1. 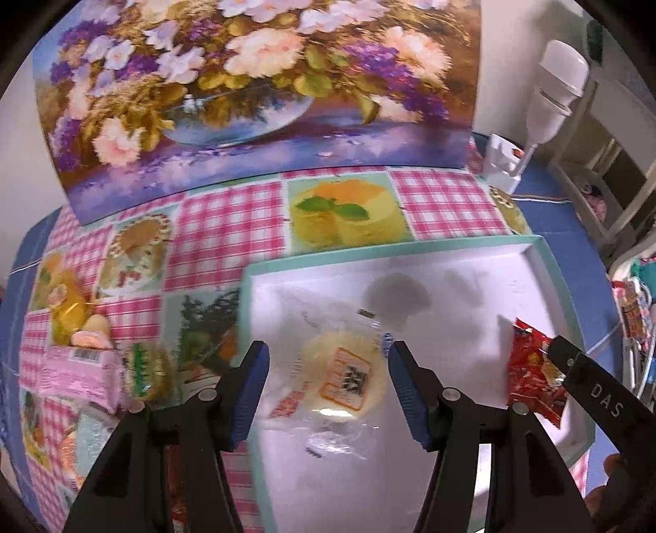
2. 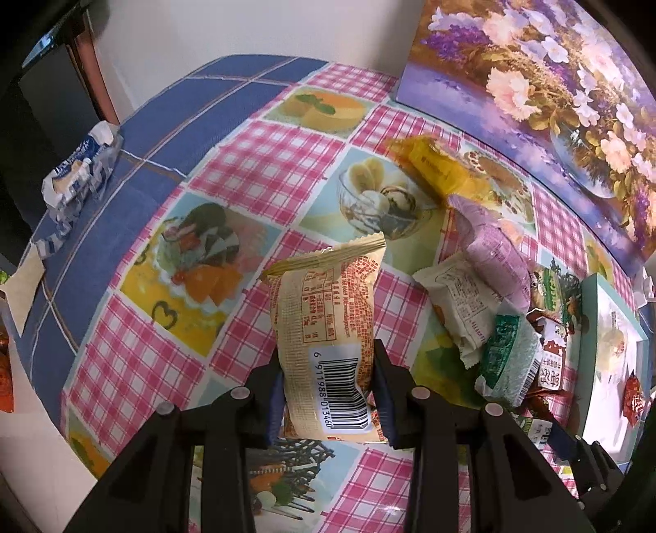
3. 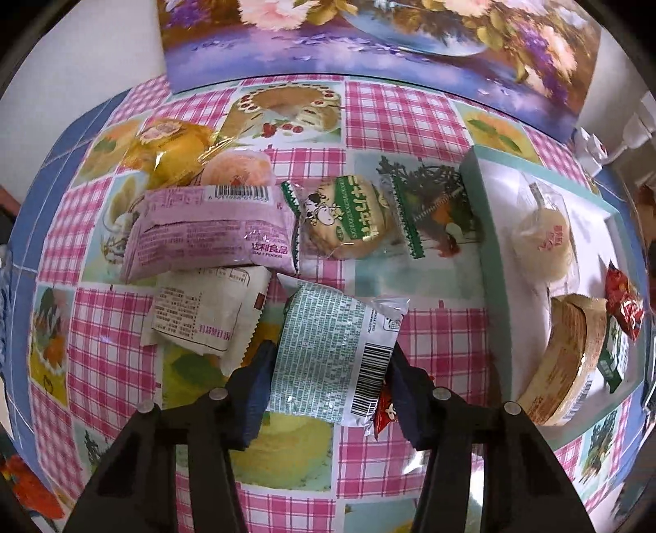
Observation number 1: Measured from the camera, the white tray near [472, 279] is 20.3 centimetres away.
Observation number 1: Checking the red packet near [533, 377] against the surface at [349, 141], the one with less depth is the red packet near [533, 377].
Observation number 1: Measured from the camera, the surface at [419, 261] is 20.5 centimetres away.
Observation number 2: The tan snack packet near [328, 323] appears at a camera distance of 9.4 centimetres.
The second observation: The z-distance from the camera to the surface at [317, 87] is 29.9 centimetres.
